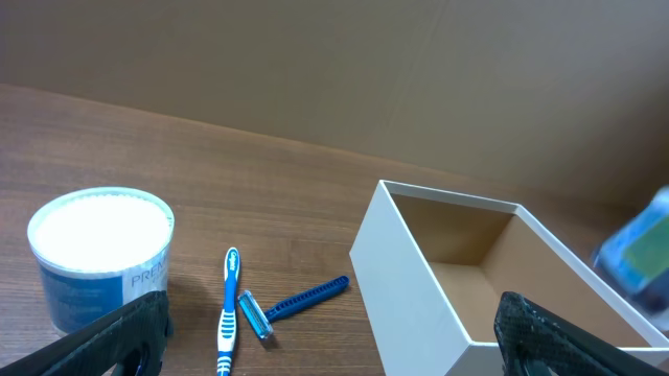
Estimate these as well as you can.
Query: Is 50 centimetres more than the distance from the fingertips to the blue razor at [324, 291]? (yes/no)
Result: yes
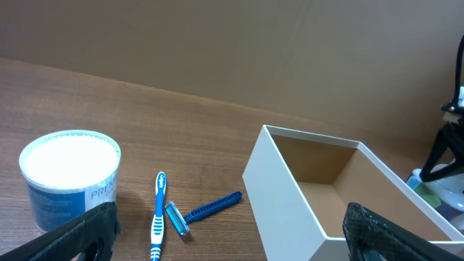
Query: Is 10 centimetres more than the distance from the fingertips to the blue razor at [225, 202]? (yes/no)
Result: no
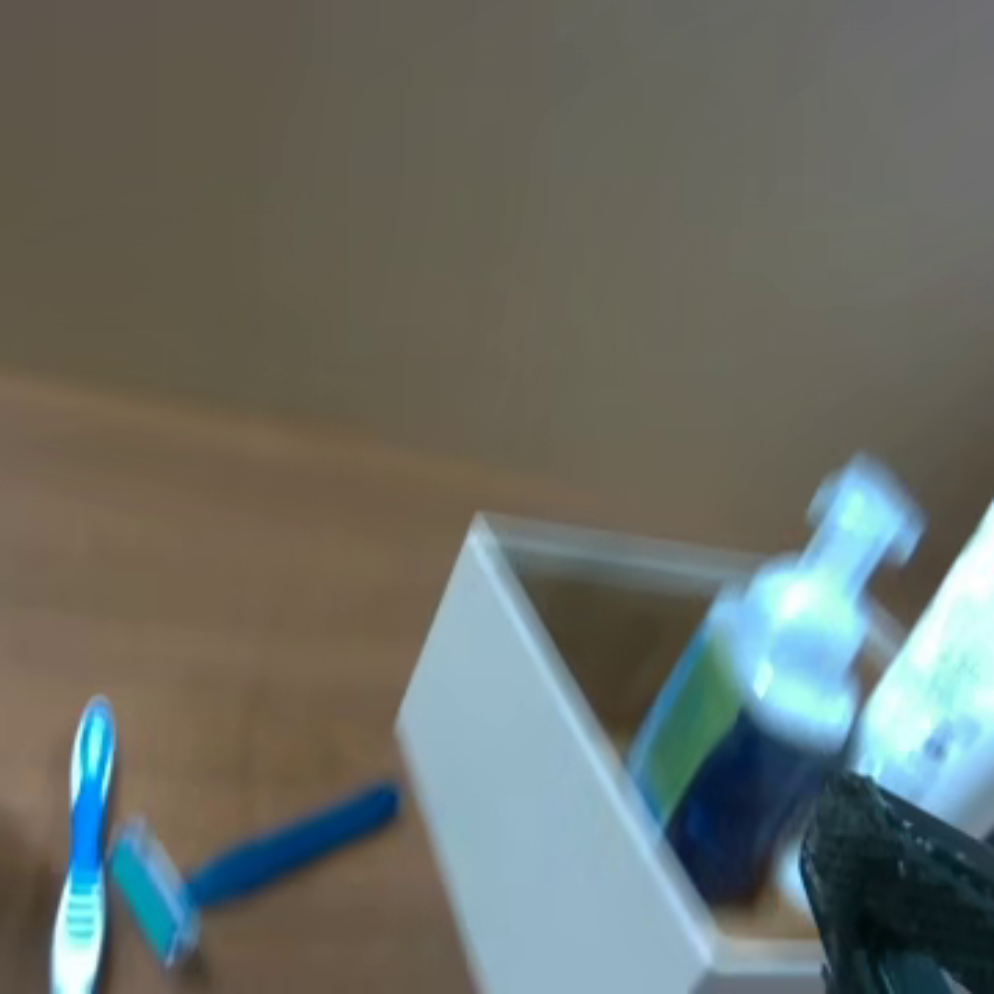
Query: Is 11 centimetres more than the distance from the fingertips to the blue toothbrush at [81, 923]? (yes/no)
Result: no
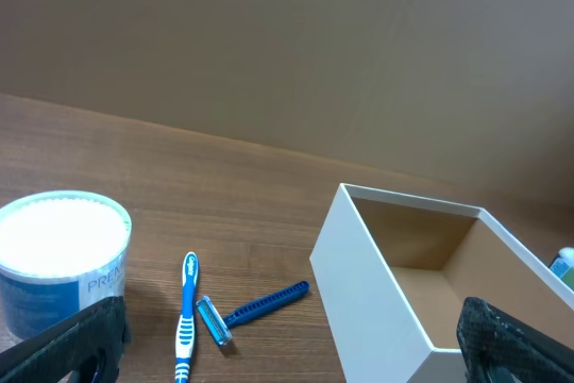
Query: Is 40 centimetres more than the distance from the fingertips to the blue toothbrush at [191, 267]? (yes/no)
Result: yes
